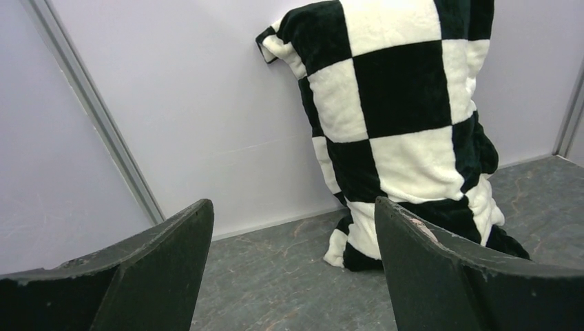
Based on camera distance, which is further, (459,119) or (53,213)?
(459,119)

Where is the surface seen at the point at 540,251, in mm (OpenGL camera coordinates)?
(516, -179, -623)

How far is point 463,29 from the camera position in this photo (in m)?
0.541

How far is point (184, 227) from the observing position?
11.1cm

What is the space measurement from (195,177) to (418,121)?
1.763 feet

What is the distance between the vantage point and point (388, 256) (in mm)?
127

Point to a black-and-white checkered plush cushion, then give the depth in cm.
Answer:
(399, 103), 52.9 cm

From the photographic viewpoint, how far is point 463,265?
72mm

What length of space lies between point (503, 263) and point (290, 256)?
0.692 meters

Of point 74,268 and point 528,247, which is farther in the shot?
point 528,247

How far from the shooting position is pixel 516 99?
80.1 centimetres

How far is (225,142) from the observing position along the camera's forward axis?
726mm

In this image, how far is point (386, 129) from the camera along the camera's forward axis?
1.792 feet

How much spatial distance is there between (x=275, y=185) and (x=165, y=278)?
713 millimetres

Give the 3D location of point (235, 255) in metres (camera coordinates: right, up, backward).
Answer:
(-0.158, -0.228, -0.764)

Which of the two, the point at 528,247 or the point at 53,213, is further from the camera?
the point at 528,247

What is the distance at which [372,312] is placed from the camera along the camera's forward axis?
0.578 metres

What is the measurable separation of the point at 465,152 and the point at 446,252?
567mm
